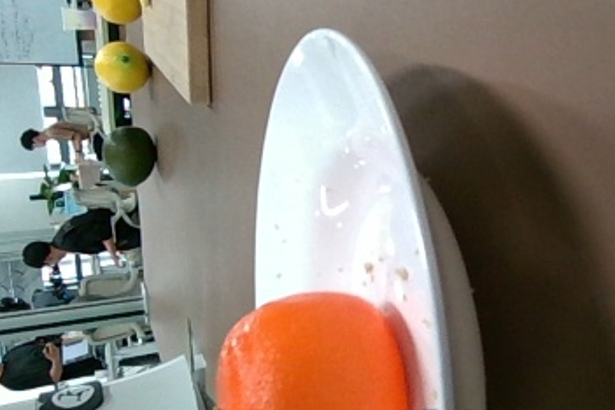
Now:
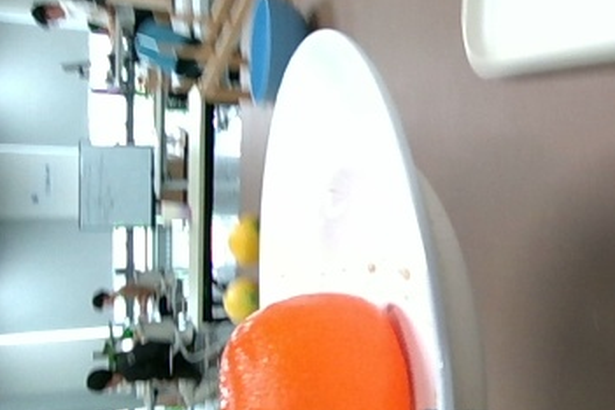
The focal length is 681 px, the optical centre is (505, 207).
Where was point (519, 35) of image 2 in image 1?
out of view
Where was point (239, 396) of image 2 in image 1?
moved
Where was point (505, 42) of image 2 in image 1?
out of view
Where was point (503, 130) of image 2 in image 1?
out of view
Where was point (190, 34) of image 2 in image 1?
out of view
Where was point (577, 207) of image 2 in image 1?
out of view
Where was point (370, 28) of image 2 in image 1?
out of view
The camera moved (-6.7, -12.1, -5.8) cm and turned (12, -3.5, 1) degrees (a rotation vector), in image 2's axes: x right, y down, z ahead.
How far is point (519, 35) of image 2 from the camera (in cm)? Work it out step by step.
Same point in image 1: out of view, so can't triangulate
Estimated depth: about 36.9 cm
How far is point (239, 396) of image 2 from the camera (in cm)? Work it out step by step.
Same point in image 1: it moved, so can't triangulate
Estimated depth: about 20.0 cm
